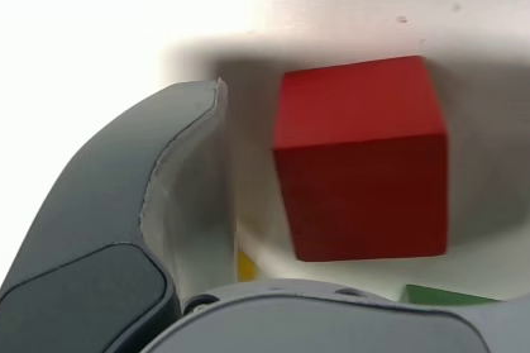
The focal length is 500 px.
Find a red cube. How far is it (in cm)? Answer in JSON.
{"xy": [359, 129], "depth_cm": 11.6}
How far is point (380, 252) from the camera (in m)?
0.127
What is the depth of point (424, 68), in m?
0.133
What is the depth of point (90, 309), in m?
0.067
